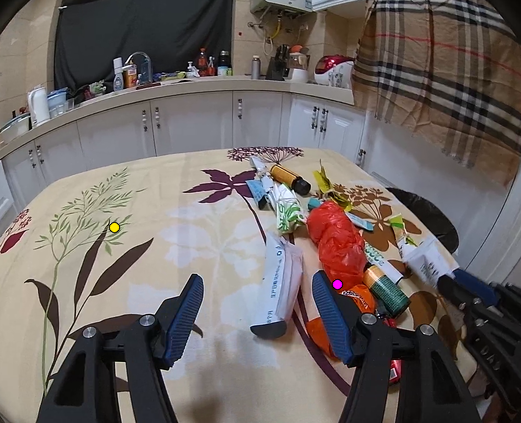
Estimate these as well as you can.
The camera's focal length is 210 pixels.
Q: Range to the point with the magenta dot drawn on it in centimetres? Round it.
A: Somewhere near 15 centimetres.
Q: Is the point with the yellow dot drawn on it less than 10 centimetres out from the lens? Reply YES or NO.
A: NO
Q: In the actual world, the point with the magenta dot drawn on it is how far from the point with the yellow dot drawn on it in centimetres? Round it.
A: They're about 26 centimetres apart.
